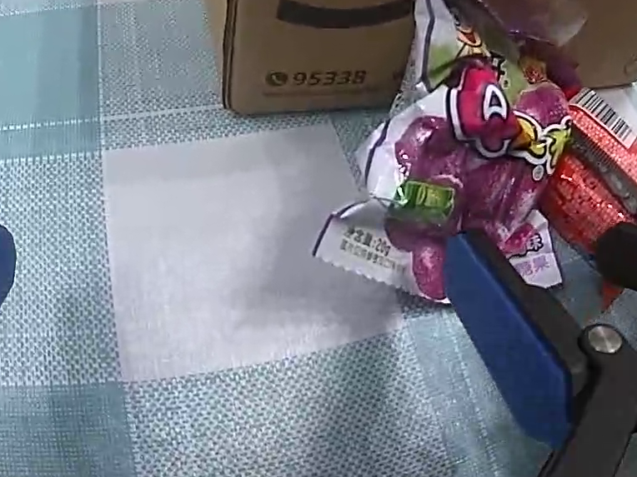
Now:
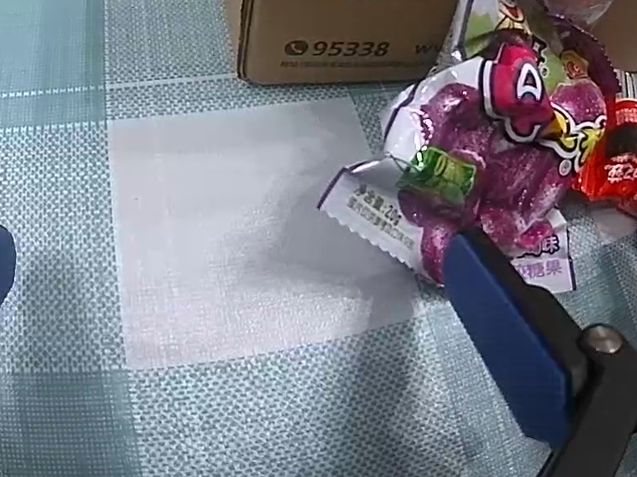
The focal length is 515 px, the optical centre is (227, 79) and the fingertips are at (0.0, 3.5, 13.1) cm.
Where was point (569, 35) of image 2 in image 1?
[526, 44]
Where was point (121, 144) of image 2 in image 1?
[114, 172]
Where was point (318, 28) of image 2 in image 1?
[297, 60]
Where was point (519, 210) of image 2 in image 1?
[499, 219]
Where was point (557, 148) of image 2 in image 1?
[528, 157]
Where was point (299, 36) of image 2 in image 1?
[279, 68]
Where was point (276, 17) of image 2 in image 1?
[256, 52]
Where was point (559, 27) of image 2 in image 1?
[515, 38]
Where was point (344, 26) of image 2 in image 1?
[322, 57]
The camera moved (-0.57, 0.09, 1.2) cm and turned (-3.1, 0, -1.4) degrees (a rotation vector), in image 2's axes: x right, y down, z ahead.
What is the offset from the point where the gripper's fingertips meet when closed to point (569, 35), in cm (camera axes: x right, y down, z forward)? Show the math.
In image 1: (526, 44)
Lens distortion: too large to triangulate
Depth by eye ≈ 15.7 cm
Right of the camera ≈ 12.4 cm
Down from the camera ≈ -1.6 cm
From the fingertips = (right, down, depth) - fingertips = (12.4, -1.6, 15.7) - (0.0, 3.5, 13.1) = (12.4, -5.1, 2.6) cm
Would closing now pinch that exact spot? no
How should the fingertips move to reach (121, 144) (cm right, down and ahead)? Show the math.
In image 1: (114, 172)
Lens distortion: small
Without the rotation = (114, 172) rotated by (3.1, 0, 1.4) degrees = (113, 141)
Parallax in x = 113 - 121 = -8 px, too small to triangulate
Depth by eye ≈ 18.4 cm
Right of the camera = (x - centre x) · depth / focal length = (121 - 227) · 18.4 / 515 = -3.8 cm
Down from the camera = (y - centre y) · depth / focal length = (144 - 79) · 18.4 / 515 = 2.3 cm
From the fingertips = (right, down, depth) - fingertips = (-3.8, 2.3, 18.4) - (0.0, 3.5, 13.1) = (-3.8, -1.2, 5.3) cm
Would closing now pinch that exact spot? no
